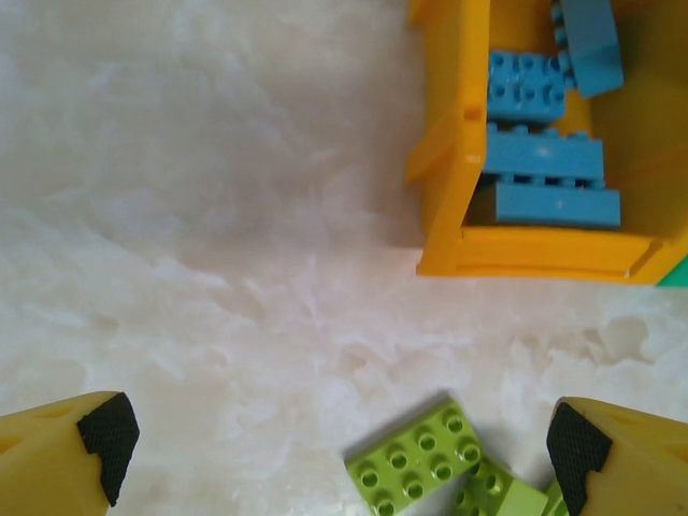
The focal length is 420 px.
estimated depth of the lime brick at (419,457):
20.3 cm
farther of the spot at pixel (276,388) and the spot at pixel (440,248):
the spot at pixel (276,388)
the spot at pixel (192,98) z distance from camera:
21.5 cm
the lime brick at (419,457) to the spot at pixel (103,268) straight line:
17.8 cm
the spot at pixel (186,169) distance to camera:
21.2 cm
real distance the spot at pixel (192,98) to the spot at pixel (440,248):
14.6 cm
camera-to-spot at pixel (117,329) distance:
20.1 cm
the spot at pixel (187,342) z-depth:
20.4 cm
